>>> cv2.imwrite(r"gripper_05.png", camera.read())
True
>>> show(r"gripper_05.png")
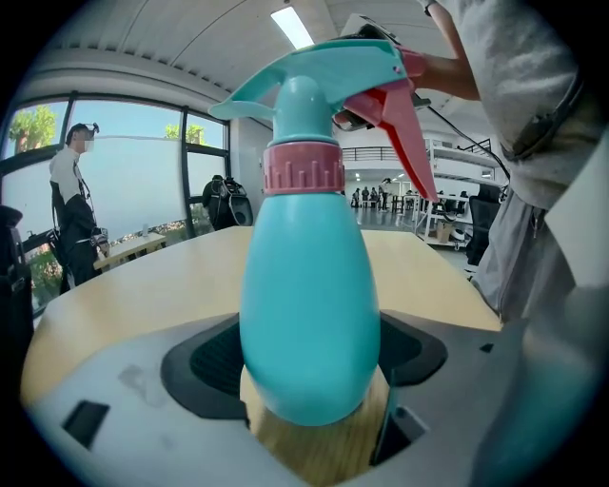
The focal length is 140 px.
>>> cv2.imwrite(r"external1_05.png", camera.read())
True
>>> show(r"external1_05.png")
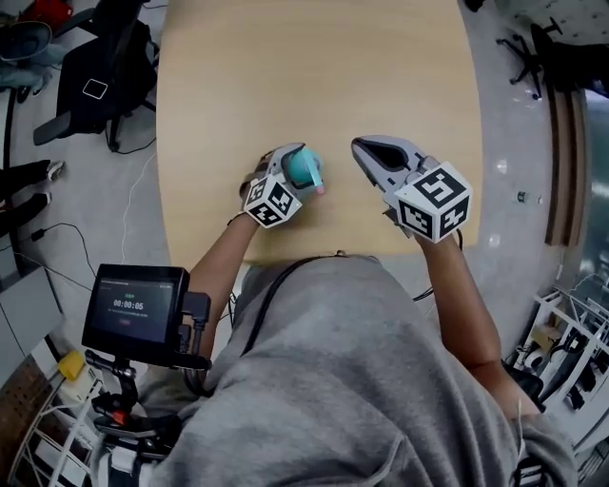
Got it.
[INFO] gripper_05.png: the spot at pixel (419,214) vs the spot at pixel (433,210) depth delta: 0.6 m
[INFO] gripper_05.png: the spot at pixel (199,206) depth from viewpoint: 2.0 m
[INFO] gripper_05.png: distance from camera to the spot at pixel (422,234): 2.5 m
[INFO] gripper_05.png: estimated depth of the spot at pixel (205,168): 2.0 m
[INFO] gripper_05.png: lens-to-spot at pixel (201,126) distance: 1.7 m
